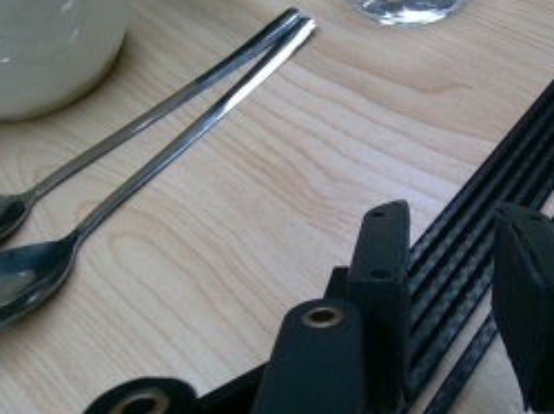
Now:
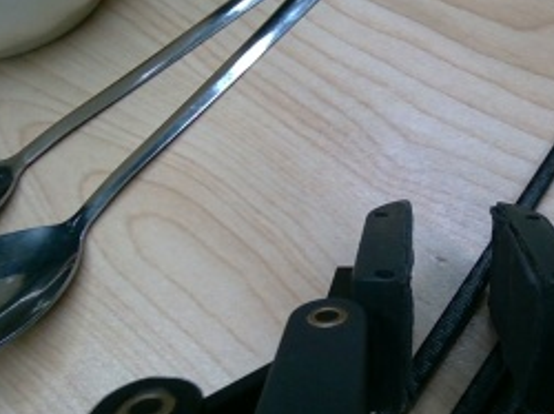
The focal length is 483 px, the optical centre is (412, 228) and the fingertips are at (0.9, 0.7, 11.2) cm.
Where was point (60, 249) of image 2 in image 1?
[57, 258]
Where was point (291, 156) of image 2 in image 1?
[239, 189]
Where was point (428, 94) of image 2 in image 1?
[348, 141]
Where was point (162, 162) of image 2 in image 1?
[141, 194]
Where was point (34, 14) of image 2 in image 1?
[53, 86]
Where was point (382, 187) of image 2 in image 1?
[306, 211]
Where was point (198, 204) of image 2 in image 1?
[165, 225]
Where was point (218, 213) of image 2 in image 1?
[179, 232]
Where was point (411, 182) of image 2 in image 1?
[327, 208]
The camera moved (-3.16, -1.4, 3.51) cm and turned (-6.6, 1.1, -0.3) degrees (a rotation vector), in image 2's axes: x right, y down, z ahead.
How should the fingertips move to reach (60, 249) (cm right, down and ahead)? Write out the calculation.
In image 1: (57, 258)
Lens distortion: small
With the camera's turn undone = (57, 258) rotated by (6.6, -1.1, 0.3) degrees = (43, 200)
Disparity in y = 200 - 249 = -49 px
Pixels from centre = 200 - 228 = -28 px
Depth = (focal length × move down - pixels from centre × move ahead) / disparity = (483 × (-1.4) - (-28) × 3.51) / (-49) = (-676.2 - (-98.28)) / (-49) = -577.92 / (-49) = 11.8 cm
Right of the camera = (x - centre x) × depth / focal length = (60 - 412) × 11.8 / 483 = -8.6 cm
Down from the camera = (y - centre y) × depth / focal length = (249 - 228) × 11.8 / 483 = 0.5 cm
From the fingertips = (right, down, depth) - fingertips = (-8.6, 0.5, 11.8) - (0.9, 0.7, 11.2) = (-9.5, -0.2, 0.6) cm
Would closing now pinch that exact spot? no
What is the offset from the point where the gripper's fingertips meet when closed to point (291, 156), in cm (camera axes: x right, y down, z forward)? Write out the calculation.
In image 1: (239, 189)
Lens distortion: small
With the camera's turn undone = (239, 189) rotated by (6.6, -1.1, 0.3) degrees = (226, 131)
Disparity in x = 226 - 291 = -65 px
Pixels from centre = 226 - 412 = -186 px
Depth = (focal length × move right - pixels from centre × move ahead) / disparity = (483 × (-3.16) - (-186) × 3.51) / (-65) = (-1526.28 - (-652.86)) / (-65) = -873.42 / (-65) = 13.4 cm
Right of the camera = (x - centre x) × depth / focal length = (291 - 412) × 13.4 / 483 = -3.4 cm
Down from the camera = (y - centre y) × depth / focal length = (156 - 228) × 13.4 / 483 = -2.0 cm
From the fingertips = (right, down, depth) - fingertips = (-3.4, -2.0, 13.4) - (0.9, 0.7, 11.2) = (-4.3, -2.7, 2.2) cm
Would closing now pinch that exact spot? no
